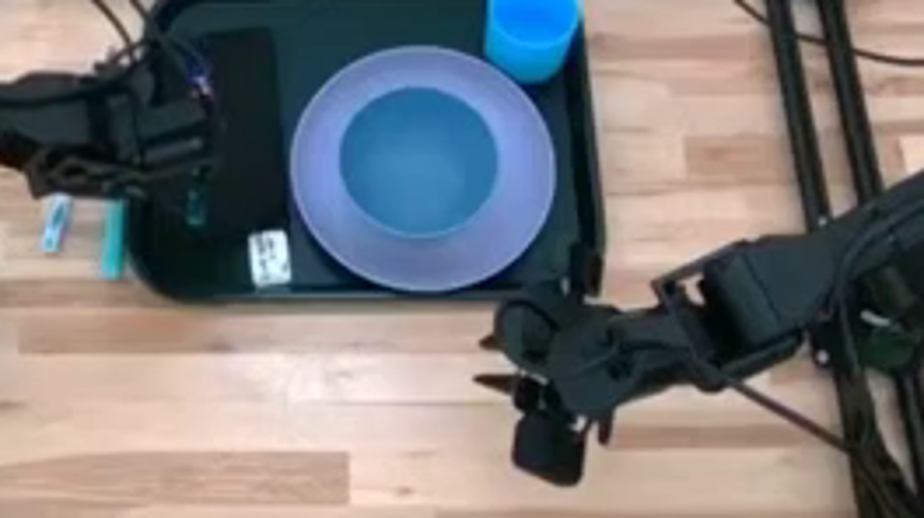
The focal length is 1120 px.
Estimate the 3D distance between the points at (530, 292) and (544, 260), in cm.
7.6
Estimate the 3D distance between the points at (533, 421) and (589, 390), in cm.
10.3
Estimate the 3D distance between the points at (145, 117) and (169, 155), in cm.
3.6
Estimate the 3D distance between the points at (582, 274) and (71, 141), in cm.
40.1
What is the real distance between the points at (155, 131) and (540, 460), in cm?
37.7
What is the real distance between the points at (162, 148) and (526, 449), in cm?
35.6
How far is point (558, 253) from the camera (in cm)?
86.7
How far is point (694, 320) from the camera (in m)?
0.73
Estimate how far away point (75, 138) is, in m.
0.80
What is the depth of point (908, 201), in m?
0.69
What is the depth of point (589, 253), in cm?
88.2
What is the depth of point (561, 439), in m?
0.81
